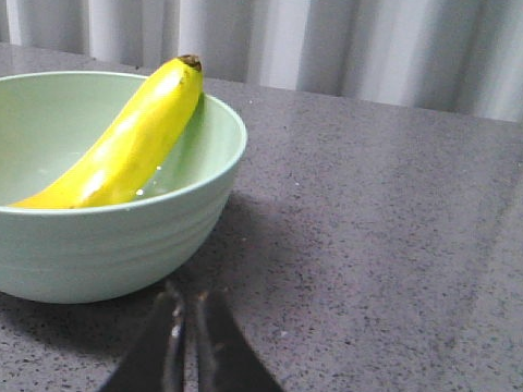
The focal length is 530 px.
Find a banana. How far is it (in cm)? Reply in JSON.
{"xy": [123, 158], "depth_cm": 34.0}
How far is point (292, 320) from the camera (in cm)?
31.0
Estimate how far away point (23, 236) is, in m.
0.23
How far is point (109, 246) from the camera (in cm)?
24.2
